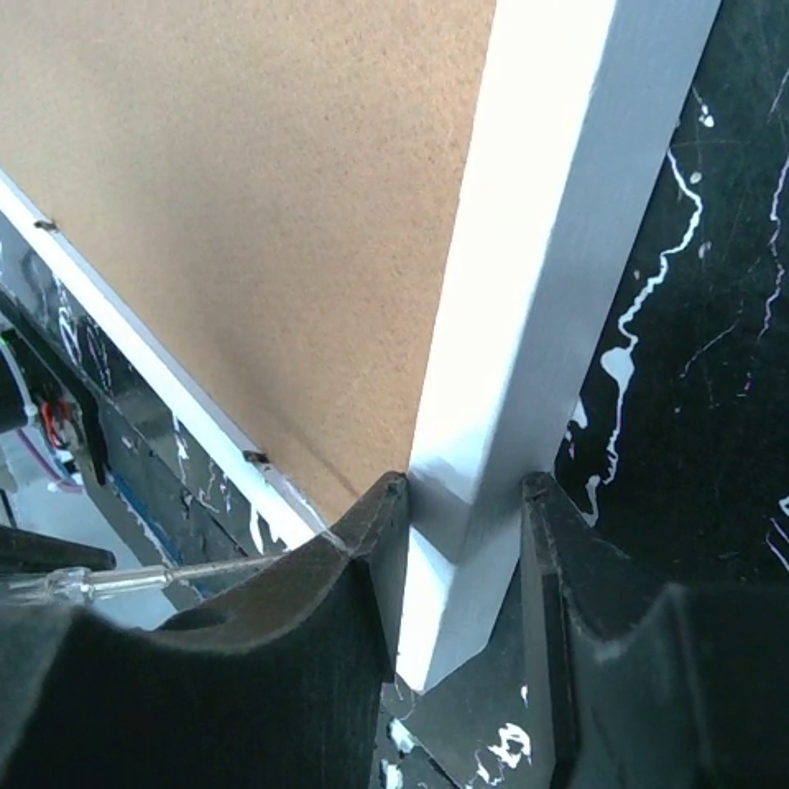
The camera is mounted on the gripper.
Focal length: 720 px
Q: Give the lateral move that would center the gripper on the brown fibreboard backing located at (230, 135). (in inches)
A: left by 2 in
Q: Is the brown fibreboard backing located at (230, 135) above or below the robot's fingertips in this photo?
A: above
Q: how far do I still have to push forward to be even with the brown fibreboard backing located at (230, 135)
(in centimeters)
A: 7 cm
